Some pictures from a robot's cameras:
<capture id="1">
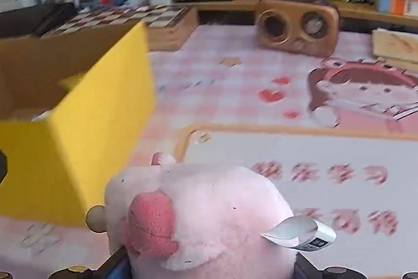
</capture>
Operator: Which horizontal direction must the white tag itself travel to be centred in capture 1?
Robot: left
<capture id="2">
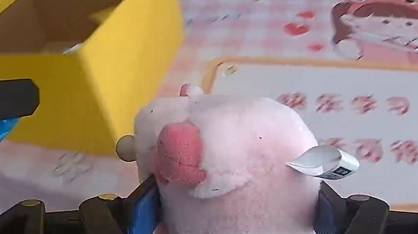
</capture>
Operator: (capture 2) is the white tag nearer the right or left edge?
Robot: right
